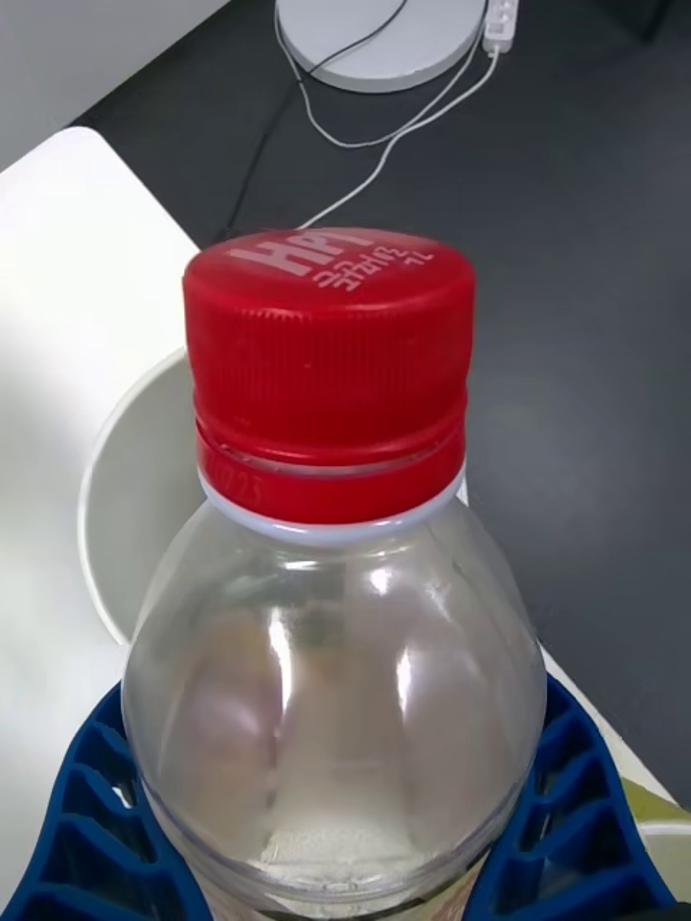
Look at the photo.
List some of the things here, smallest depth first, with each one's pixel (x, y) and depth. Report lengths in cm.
- white bowl: [140, 487], 34.9 cm
- white power strip: [500, 26], 144.7 cm
- white round base: [426, 38], 145.5 cm

